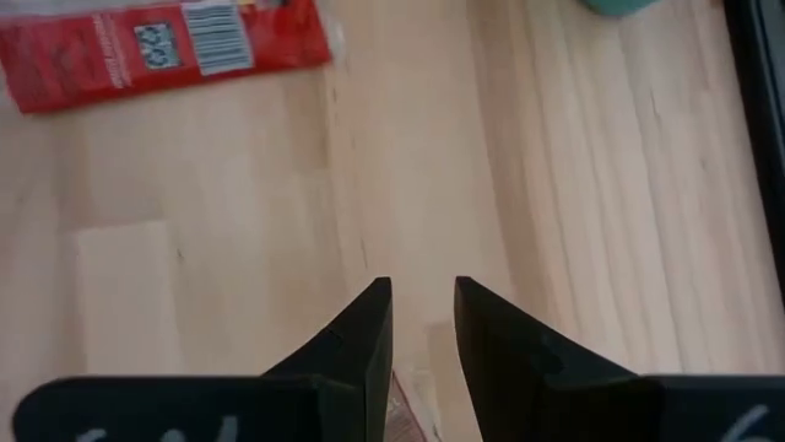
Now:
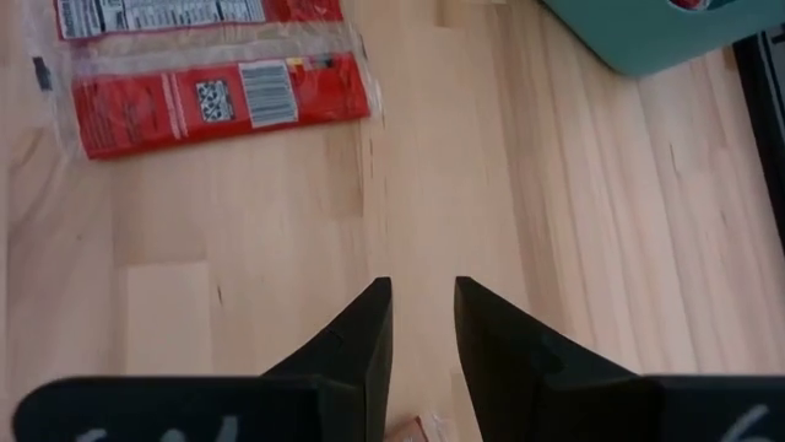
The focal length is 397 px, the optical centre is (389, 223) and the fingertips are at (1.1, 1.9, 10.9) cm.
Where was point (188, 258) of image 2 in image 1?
[143, 221]
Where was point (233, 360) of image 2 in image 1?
[200, 325]
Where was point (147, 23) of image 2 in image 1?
out of view
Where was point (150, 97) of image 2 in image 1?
[83, 42]
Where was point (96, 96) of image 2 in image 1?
[19, 41]
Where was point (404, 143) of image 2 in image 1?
[370, 90]
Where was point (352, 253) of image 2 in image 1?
[320, 211]
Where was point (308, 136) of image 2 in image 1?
[265, 84]
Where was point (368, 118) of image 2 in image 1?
[330, 63]
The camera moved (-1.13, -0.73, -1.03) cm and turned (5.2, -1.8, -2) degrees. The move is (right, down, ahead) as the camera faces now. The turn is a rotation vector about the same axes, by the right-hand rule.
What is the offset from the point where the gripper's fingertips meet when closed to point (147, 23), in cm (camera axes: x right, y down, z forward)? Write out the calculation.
Match in image 1: out of view, so can't triangulate
Depth ~ 23.1 cm
Right of the camera ~ -14.3 cm
Down from the camera ~ -11.8 cm
From the fingertips = (right, down, depth) - fingertips = (-14.3, -11.8, 23.1) - (1.1, 1.9, 10.9) = (-15.4, -13.7, 12.2) cm
Would the fingertips close on that exact spot? no
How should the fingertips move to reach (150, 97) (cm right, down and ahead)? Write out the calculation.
Match in image 1: (83, 42)
Lens distortion: small
Corrected for the turn = (83, 42) rotated by (-5.2, 1.8, 2) degrees = (118, 78)
Parallax in x = 118 - 150 = -32 px
Pixels from centre = 118 - 389 = -271 px
Depth = (focal length * move right - pixels from centre * move ahead) / parallax = (397 * (-1.13) - (-271) * (-1.03)) / (-32) = (-448.61 - 279.13) / (-32) = -727.74 / (-32) = 22.7 cm
Right of the camera ~ -13.8 cm
Down from the camera ~ -7.3 cm
From the fingertips = (right, down, depth) - fingertips = (-13.8, -7.3, 22.7) - (1.1, 1.9, 10.9) = (-14.9, -9.2, 11.8) cm
Would the fingertips close on that exact spot? no
